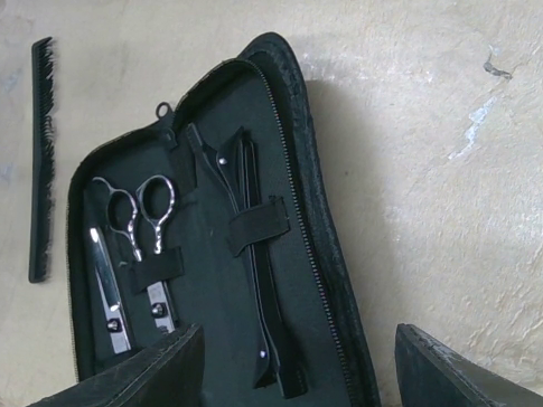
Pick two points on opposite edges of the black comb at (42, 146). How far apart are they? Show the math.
Physical size ≈ 17.2 cm
Opposite edges: (40, 281), (44, 38)
Size in the image = √((44 - 40)² + (281 - 38)²) = 243 px
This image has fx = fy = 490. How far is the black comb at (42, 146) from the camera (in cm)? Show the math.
Depth = focal length · physical size / size in the image = 490 · 17.2 / 243 = 34.7 cm
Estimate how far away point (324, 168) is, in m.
0.235
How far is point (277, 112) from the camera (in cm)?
20.1
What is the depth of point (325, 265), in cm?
19.2
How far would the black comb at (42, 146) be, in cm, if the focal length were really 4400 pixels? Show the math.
Depth = focal length · physical size / size in the image = 4400 · 17.2 / 243 = 311.4 cm
